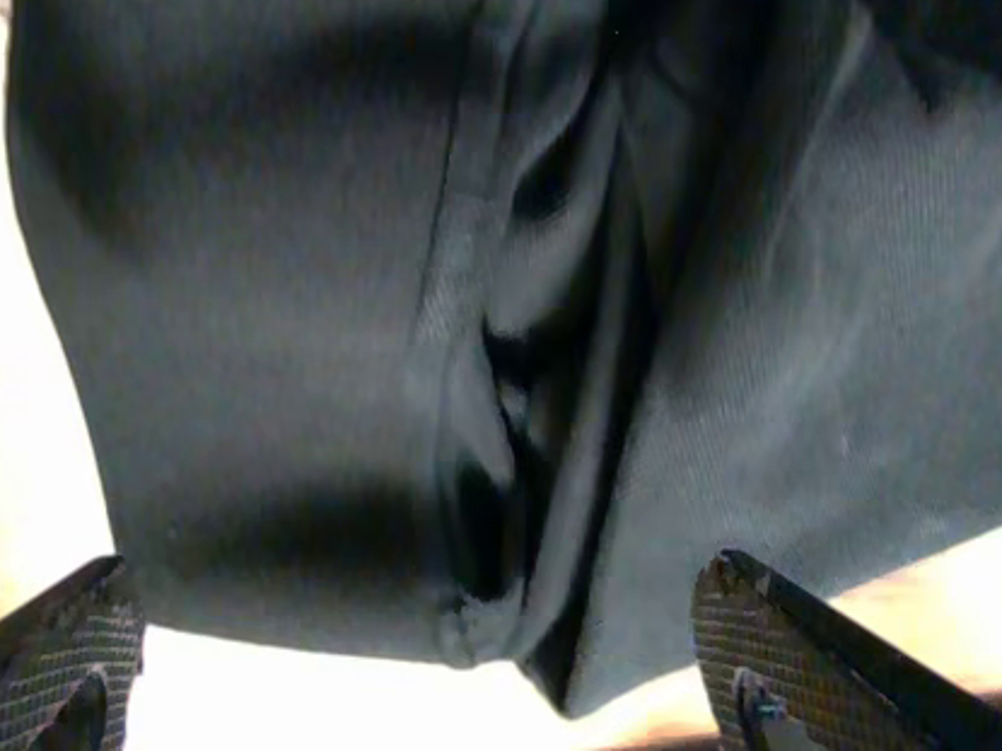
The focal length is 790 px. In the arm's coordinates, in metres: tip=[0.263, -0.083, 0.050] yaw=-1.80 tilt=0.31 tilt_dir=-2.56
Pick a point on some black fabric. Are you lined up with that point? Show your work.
Black fabric: at (604, 223)
Going straight down, the gripper lands at: (336, 293)
Gap right in the picture: about 0.046 m
Gap up in the picture: about 0.013 m
Picture right, in the arm's axes = (cos(yaw), sin(yaw)) = (cos(-1.80), sin(-1.80)) = (-0.227, -0.974)
Picture up, in the arm's axes = (-sin(yaw), cos(yaw)) = (0.974, -0.227)
Move = gap right * picture right + gap up * picture up = 0.046 * (-0.227, -0.974) + 0.013 * (0.974, -0.227) = (0.002, -0.048) m
Target = tip + move = (0.263, -0.083) + (0.002, -0.048) = (0.265, -0.131) m
Distance to move = sqrt(0.002^2 + (-0.048)^2) = 0.048 m
Lined up (within 0.02 m)? 0.048 >= 0.02, so no
